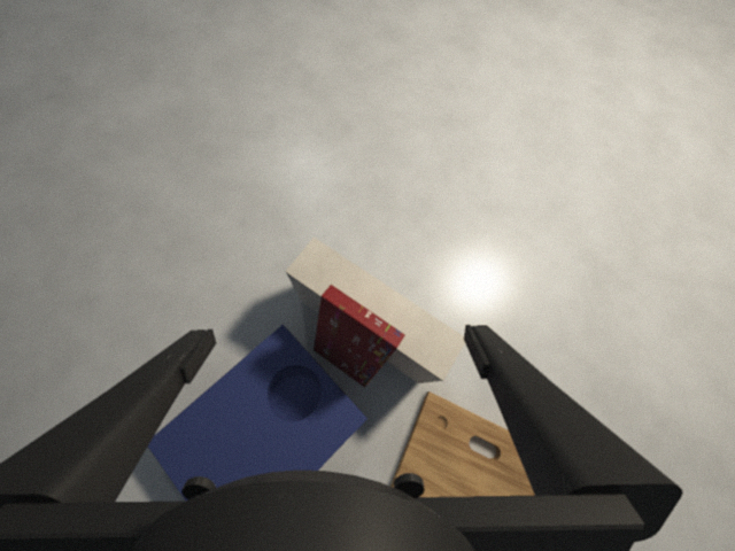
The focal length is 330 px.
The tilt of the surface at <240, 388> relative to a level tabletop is 0 degrees.
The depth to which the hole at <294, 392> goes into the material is 1.0 cm.
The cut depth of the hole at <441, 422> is 0.3 cm.
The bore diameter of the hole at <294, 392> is 4.4 cm.
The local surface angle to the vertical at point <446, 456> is 90 degrees.
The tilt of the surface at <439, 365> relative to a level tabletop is 0 degrees.
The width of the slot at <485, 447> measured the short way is 1.2 cm.
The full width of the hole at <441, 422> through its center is 1.1 cm.
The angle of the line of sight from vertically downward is 20 degrees.
